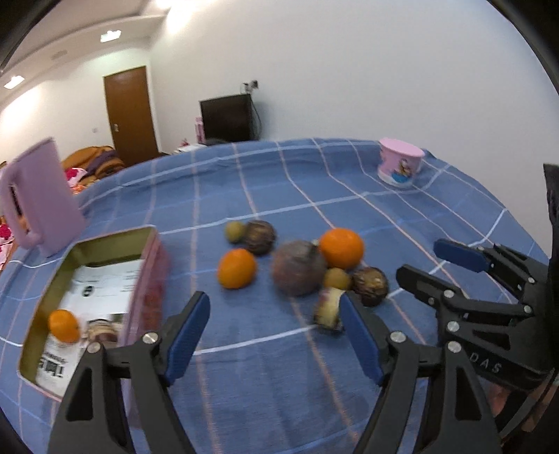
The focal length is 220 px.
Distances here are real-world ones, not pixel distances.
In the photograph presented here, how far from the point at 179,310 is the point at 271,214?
181mm

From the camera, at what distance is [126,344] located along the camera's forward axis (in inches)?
4.13

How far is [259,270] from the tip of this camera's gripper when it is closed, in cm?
8.6

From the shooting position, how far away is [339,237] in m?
0.201

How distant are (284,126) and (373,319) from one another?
61.82 inches

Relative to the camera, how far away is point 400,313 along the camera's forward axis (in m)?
0.162

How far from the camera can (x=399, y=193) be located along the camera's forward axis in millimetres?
355

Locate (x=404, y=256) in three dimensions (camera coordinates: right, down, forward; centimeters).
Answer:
(15.4, 2.1, 21.6)

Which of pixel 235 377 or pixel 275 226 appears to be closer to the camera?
pixel 235 377

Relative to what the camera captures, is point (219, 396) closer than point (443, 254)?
Yes

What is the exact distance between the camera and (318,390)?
0.119 metres

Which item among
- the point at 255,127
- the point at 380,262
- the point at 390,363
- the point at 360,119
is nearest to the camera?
the point at 390,363

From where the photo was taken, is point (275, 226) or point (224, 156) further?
point (224, 156)

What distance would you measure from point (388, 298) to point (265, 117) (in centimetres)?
165.2

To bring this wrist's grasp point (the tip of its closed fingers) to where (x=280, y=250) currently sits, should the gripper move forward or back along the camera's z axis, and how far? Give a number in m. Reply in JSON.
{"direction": "forward", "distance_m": 0.053}

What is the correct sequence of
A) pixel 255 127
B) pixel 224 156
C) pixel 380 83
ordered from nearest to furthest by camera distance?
pixel 224 156 → pixel 380 83 → pixel 255 127

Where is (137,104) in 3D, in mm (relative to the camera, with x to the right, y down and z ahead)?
(-2550, -2520, 2818)

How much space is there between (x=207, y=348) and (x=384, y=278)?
16.3 cm

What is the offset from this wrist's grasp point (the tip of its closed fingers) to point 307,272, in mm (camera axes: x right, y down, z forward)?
(28, -8, 38)

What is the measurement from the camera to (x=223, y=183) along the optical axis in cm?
38.1

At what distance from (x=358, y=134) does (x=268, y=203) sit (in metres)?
1.015

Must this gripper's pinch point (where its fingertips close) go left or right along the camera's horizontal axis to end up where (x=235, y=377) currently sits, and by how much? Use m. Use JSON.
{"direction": "left", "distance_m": 0.027}

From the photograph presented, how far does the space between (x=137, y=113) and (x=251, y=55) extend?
3.070 metres

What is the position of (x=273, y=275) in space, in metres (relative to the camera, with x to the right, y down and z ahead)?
(0.000, 0.031, 0.180)

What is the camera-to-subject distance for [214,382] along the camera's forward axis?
0.124 metres

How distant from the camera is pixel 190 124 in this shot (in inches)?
94.28

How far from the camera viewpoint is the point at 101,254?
0.704 feet
